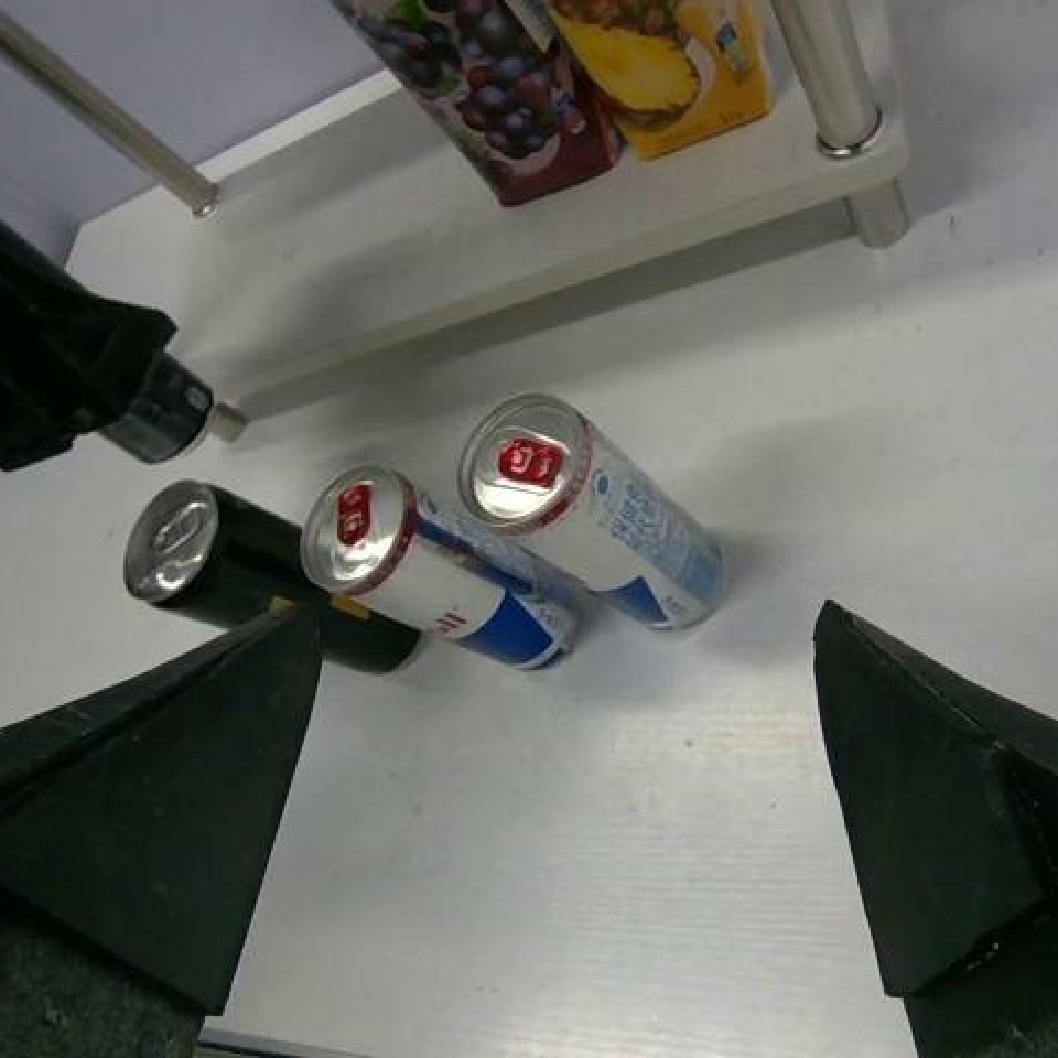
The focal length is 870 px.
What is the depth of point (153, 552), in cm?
36.4
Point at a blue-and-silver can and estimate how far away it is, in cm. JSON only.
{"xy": [382, 541], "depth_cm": 31.8}
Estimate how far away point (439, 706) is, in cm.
44.4
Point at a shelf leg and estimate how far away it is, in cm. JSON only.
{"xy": [836, 49], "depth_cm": 32.4}
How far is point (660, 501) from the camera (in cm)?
33.6
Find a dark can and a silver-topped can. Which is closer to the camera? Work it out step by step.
Dark can: at (214, 560), depth ≈ 35.0 cm
Silver-topped can: at (543, 479), depth ≈ 29.1 cm
Depths: 29.1 < 35.0
Answer: silver-topped can
